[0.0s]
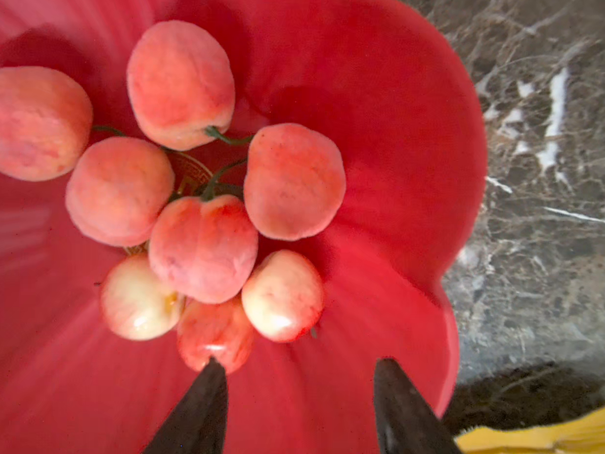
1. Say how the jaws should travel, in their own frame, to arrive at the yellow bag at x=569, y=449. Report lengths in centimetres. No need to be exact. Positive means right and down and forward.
+12, +8, +3
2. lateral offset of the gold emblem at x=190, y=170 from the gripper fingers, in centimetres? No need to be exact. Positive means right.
-5
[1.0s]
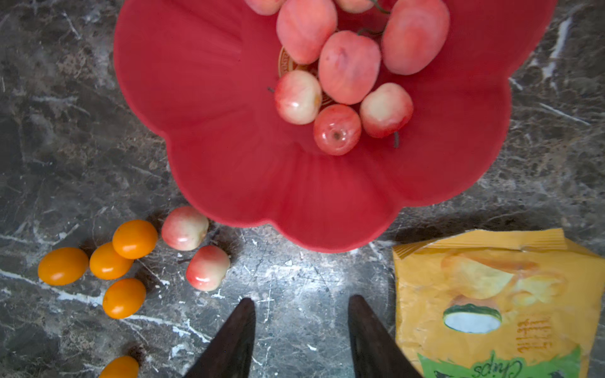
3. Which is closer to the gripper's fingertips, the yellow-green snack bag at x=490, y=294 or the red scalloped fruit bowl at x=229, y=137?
red scalloped fruit bowl
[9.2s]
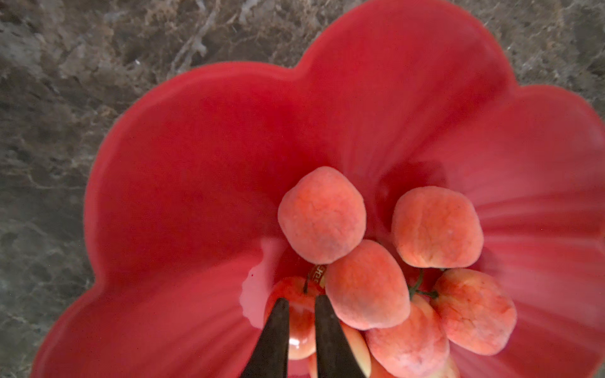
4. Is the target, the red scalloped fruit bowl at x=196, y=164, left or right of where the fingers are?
left
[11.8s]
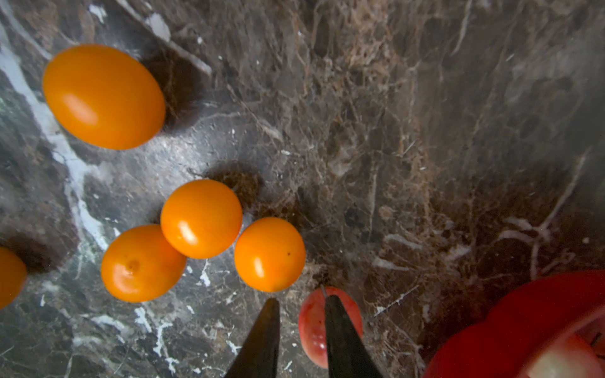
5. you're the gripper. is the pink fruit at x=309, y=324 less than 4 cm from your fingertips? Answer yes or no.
Yes.
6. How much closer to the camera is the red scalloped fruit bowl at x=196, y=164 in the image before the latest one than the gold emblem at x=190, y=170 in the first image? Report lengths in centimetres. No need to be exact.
8
